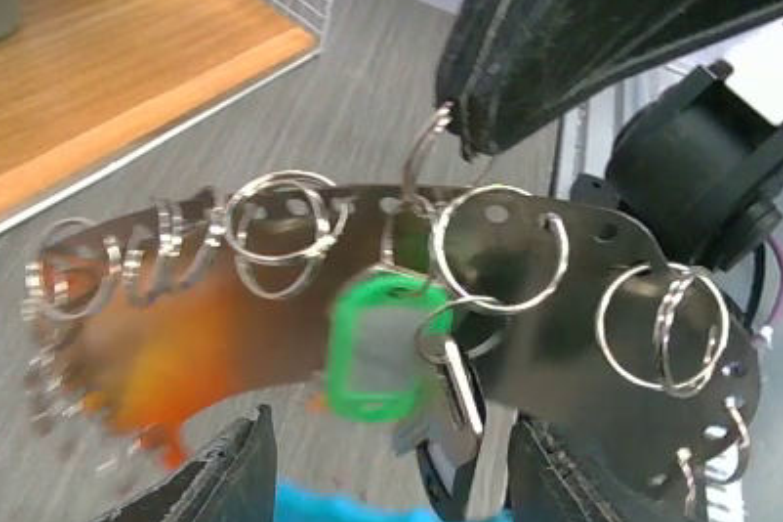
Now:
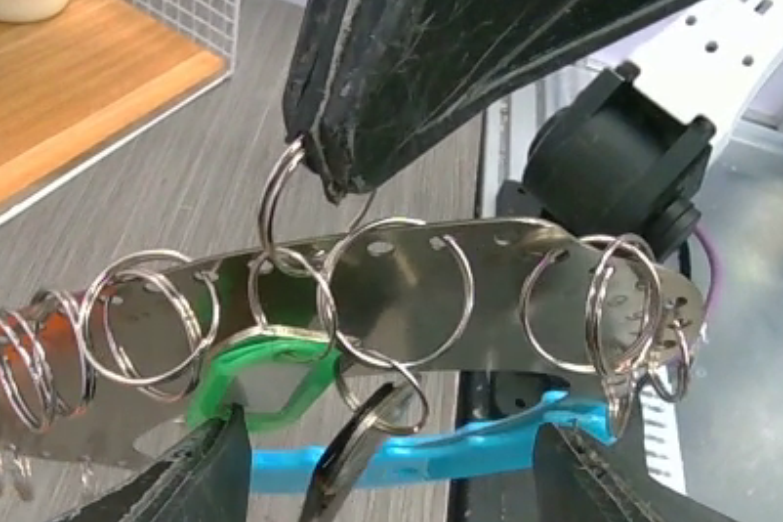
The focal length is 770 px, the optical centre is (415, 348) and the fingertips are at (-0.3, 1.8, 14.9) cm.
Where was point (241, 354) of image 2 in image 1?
[362, 288]
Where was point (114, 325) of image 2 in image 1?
[249, 237]
